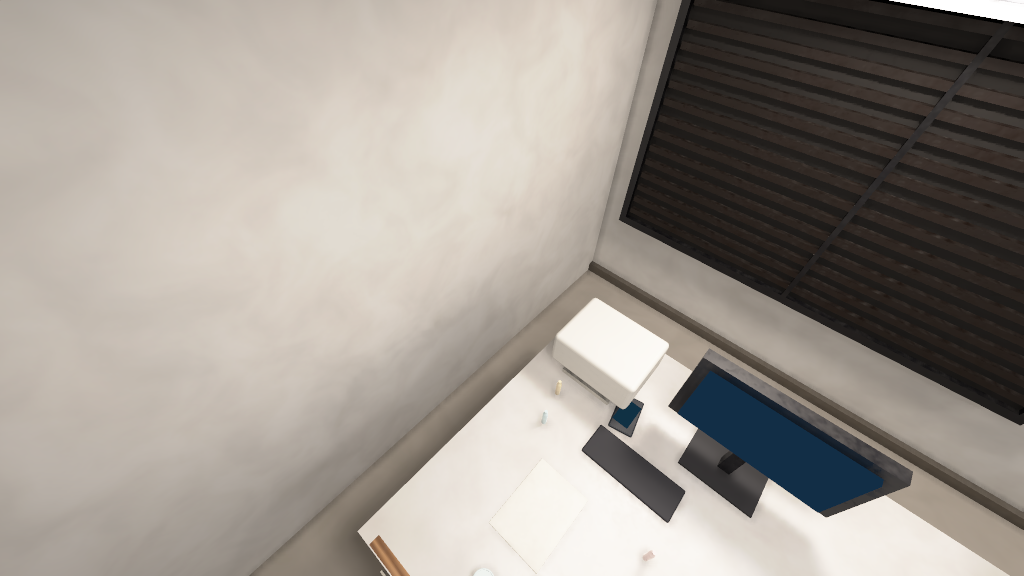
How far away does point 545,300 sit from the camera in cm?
358.6

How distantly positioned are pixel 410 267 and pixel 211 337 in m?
0.840

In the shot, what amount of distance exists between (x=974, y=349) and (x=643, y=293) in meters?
2.042

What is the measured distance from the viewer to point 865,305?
2.409m

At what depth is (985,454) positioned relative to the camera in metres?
2.518

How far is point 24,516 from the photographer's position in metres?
1.208

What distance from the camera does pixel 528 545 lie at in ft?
5.627

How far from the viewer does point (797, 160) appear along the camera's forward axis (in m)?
2.266

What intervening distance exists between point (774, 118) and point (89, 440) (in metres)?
3.259

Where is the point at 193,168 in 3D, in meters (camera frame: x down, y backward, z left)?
(-0.322, -1.071, 0.860)

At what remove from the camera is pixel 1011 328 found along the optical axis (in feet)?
6.674

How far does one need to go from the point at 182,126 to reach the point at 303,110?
31.1 centimetres

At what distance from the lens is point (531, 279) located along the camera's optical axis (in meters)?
3.115

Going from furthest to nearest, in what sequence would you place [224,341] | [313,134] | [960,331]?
[960,331] → [224,341] → [313,134]

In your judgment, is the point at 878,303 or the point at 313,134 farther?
the point at 878,303

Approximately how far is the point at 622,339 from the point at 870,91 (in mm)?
1657

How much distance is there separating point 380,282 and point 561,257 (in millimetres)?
1829

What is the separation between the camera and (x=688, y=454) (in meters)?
1.984

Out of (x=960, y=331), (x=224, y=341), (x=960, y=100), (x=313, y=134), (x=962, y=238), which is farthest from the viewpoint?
(x=960, y=331)

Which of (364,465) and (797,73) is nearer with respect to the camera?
(797,73)

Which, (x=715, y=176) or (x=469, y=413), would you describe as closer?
(x=715, y=176)

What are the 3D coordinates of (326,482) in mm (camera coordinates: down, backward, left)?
(1178, -2403, 1123)

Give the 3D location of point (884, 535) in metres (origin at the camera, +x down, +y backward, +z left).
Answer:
(1.113, -1.783, -1.674)
